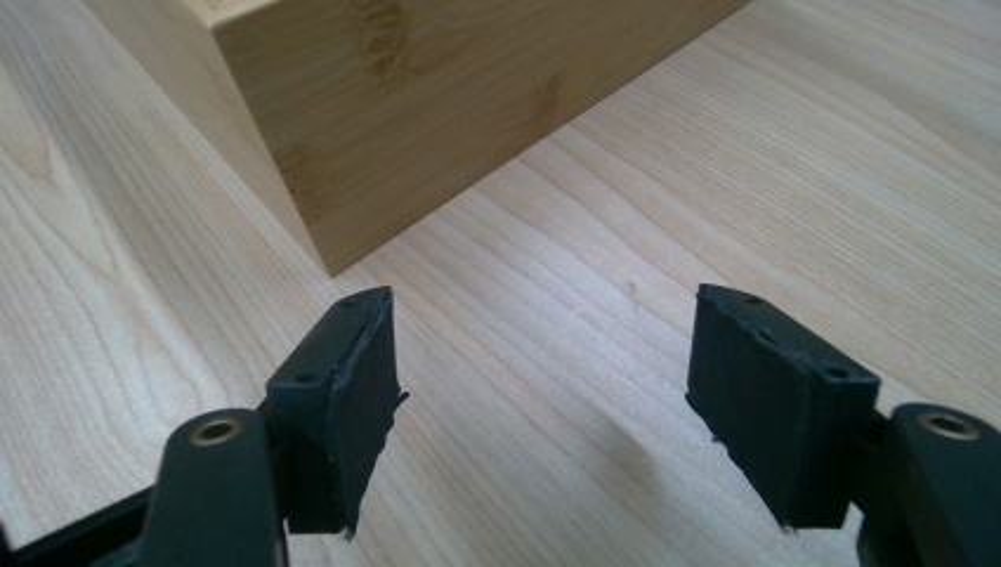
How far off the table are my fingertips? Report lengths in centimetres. Approximately 2.1 centimeters
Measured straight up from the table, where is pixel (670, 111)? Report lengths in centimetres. Approximately 0.0 centimeters
